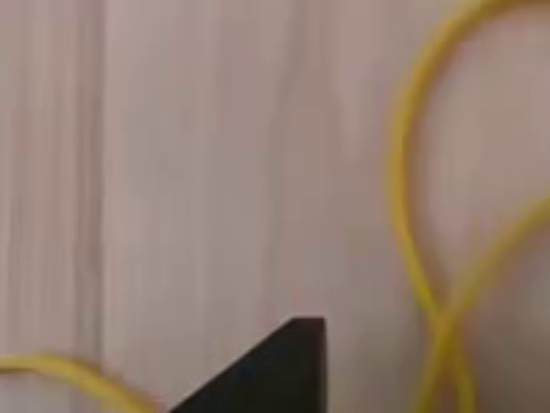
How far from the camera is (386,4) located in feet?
0.40

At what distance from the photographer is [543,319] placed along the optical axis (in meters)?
0.11

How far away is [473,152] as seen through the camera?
0.372 ft

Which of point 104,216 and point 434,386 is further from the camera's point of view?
point 104,216

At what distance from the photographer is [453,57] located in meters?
0.12

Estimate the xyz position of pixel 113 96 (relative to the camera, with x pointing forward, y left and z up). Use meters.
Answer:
(0.135, 0.023, 0.016)

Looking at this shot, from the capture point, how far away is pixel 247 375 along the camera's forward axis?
0.09 m

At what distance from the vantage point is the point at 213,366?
0.404 ft

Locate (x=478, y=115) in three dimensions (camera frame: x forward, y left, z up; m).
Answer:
(0.114, -0.026, 0.012)

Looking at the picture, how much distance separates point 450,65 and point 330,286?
33mm

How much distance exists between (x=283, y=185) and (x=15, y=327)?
4.5 centimetres

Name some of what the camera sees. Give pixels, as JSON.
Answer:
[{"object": "yellow rubber band", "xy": [462, 238]}]

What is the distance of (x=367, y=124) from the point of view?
0.12 m

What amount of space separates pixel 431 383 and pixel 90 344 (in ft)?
0.16

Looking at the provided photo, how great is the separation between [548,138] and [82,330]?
0.228ft

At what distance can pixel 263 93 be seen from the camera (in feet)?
0.41
